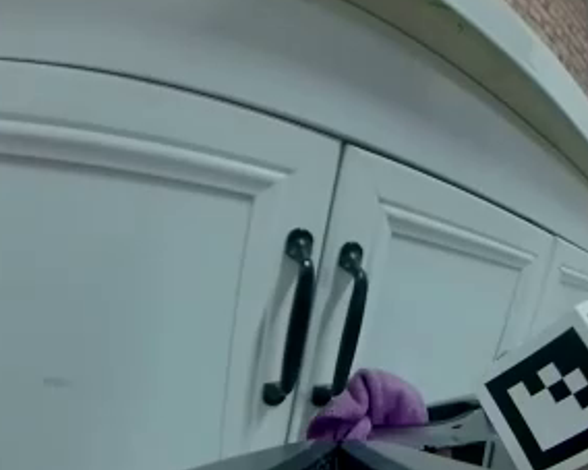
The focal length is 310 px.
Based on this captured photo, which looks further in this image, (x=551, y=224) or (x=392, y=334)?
(x=551, y=224)

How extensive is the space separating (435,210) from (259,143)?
0.139 metres

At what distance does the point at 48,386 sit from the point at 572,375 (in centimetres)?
27.7

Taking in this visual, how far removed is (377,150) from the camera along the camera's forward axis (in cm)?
20.8

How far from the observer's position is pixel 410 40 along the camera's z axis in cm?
20.4

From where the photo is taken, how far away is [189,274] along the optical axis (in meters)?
0.178

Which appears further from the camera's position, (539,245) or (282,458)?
(539,245)

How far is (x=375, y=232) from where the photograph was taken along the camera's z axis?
21.1 centimetres

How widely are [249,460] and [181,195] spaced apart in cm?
13.9

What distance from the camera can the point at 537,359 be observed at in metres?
0.106

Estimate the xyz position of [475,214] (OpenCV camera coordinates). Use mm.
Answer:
(153, -22, 242)

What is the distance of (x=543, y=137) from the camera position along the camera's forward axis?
10.57 inches

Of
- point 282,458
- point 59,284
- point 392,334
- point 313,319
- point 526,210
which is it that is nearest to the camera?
point 282,458

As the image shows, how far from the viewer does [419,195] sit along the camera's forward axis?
220 millimetres

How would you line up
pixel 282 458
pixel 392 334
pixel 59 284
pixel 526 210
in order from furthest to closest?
1. pixel 526 210
2. pixel 392 334
3. pixel 59 284
4. pixel 282 458

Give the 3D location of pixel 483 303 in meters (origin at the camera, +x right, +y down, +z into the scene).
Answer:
(0.185, 0.062, 0.266)

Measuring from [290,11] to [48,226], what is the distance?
181mm

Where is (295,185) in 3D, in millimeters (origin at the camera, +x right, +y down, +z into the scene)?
(0, -30, 191)

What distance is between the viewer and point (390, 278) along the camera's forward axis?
22.4cm

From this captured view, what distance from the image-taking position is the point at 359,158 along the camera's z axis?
0.664 ft

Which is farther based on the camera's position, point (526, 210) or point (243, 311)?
point (526, 210)

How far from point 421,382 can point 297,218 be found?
0.191 meters

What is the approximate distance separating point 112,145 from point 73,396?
0.147 meters
